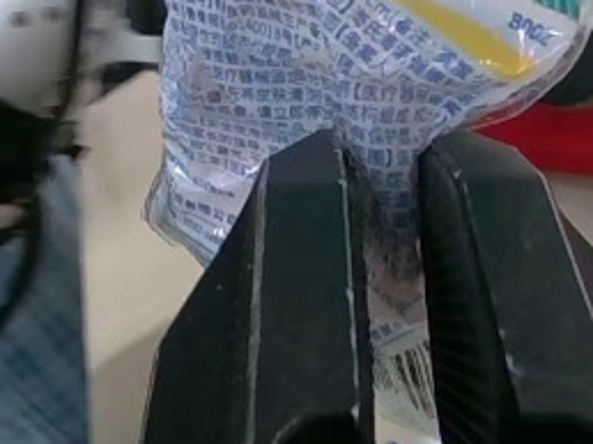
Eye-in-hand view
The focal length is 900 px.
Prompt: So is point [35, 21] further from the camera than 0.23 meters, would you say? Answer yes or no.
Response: Yes

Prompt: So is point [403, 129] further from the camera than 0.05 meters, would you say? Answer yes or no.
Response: Yes

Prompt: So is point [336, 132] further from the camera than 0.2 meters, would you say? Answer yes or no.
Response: No

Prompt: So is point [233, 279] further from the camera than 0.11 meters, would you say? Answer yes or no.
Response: No

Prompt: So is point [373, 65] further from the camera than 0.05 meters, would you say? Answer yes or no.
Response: Yes

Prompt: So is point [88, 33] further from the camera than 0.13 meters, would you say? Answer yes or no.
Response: Yes

